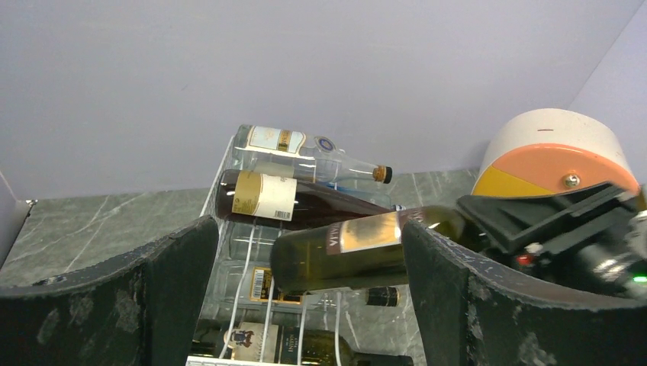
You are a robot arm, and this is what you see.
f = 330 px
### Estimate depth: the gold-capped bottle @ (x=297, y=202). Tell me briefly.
It's 45.4 cm away.

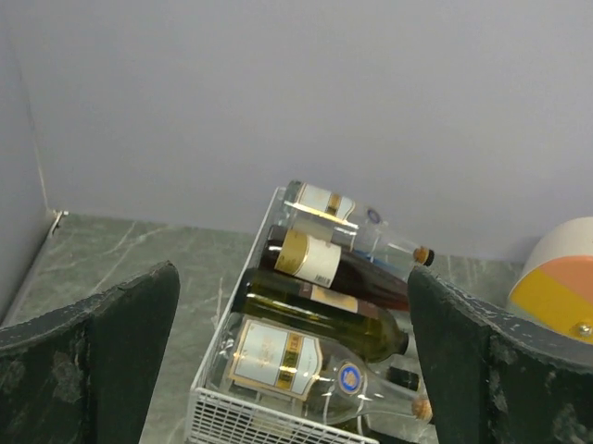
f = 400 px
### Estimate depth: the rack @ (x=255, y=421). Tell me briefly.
It's 42.0 cm away.

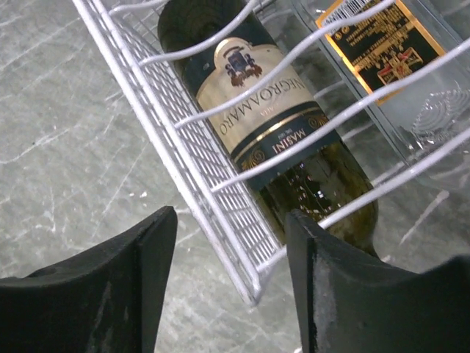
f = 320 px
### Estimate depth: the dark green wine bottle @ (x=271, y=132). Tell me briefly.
It's 19.7 cm away.

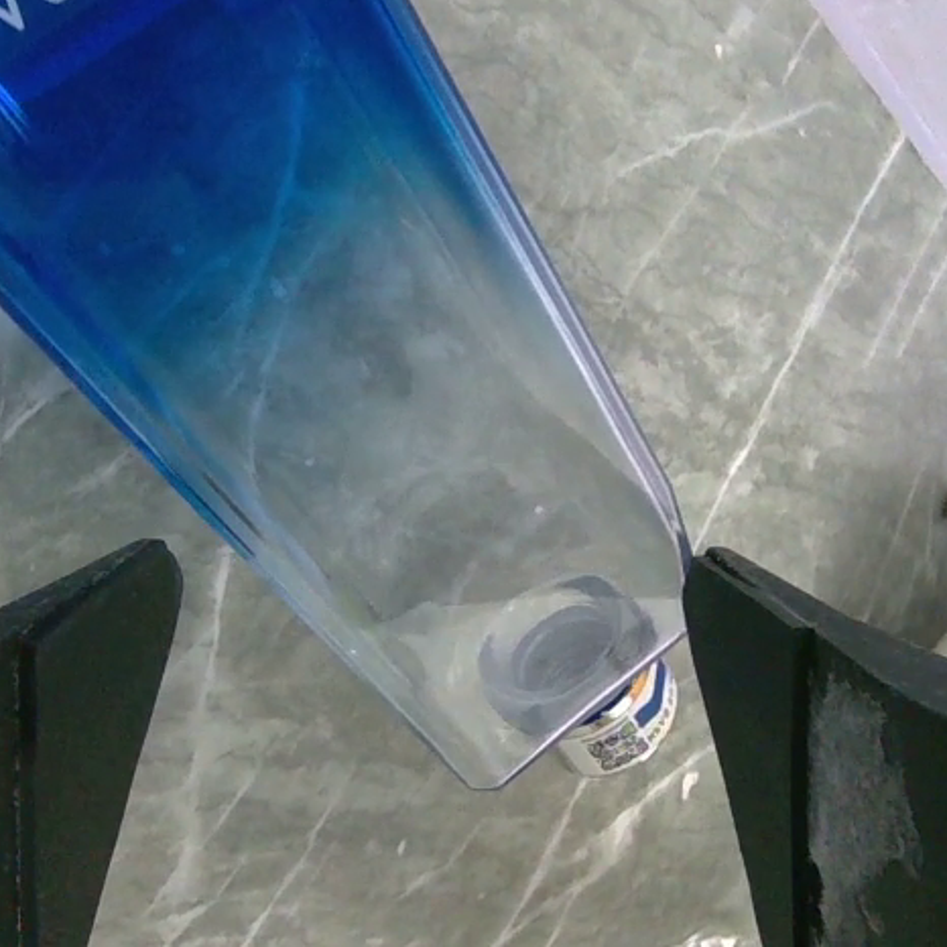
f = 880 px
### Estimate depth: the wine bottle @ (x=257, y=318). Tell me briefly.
It's 11.0 cm away.

